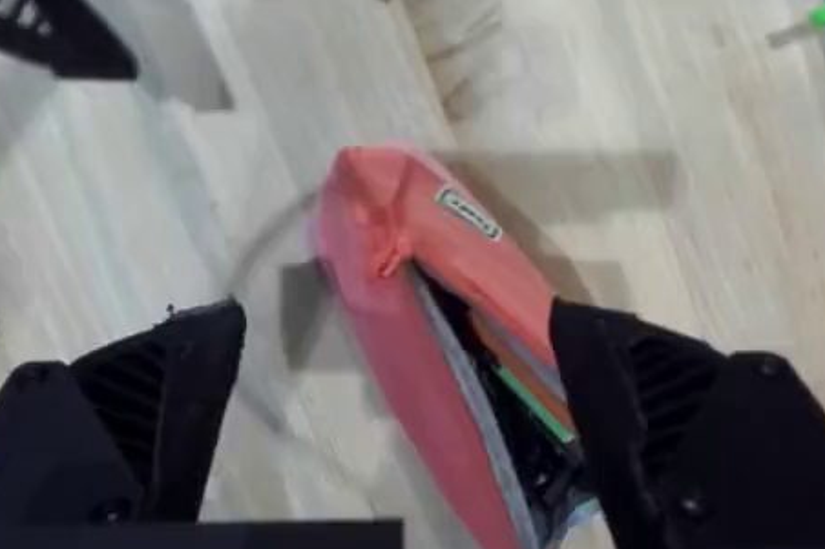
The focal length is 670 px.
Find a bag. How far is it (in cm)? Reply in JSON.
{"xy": [420, 303], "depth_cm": 28.8}
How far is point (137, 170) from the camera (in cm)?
37.5
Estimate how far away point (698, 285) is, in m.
0.366
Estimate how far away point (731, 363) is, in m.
0.139
